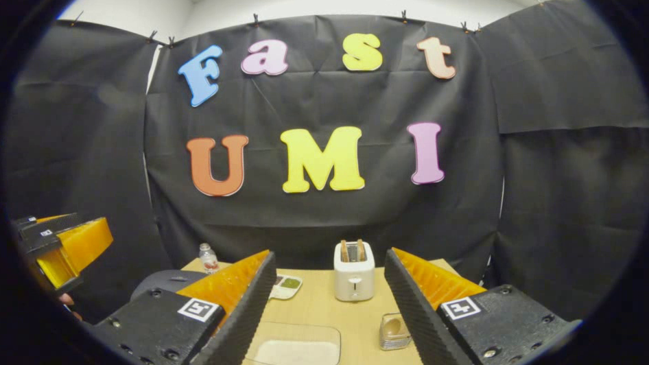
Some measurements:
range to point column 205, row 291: 8 cm
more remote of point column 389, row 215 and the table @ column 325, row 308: point column 389, row 215
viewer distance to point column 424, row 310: 7 cm
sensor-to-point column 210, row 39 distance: 80 cm
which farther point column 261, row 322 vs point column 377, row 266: point column 377, row 266
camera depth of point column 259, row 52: 88 cm
